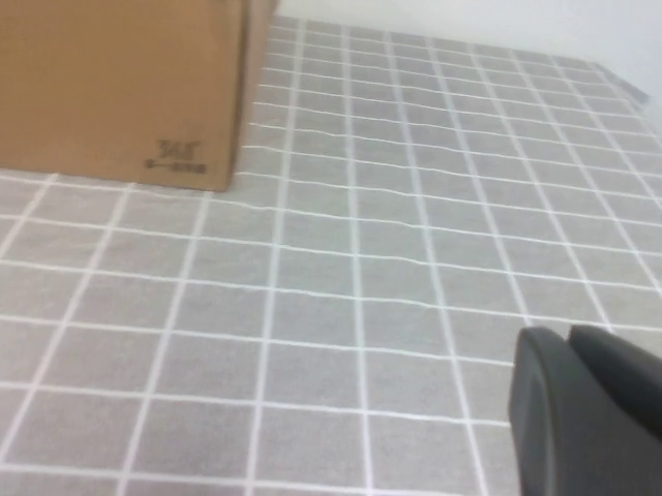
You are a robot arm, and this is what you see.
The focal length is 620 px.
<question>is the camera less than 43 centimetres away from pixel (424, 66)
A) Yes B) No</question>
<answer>B</answer>
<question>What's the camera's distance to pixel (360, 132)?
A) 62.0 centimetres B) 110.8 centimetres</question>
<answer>A</answer>
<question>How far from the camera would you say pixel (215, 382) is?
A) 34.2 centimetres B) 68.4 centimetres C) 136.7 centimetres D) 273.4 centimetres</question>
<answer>A</answer>
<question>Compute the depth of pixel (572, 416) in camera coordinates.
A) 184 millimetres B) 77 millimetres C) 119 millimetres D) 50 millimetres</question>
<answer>B</answer>
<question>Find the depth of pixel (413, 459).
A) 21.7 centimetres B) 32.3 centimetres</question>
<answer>B</answer>
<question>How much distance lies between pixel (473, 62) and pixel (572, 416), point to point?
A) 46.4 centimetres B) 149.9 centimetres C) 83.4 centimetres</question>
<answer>C</answer>
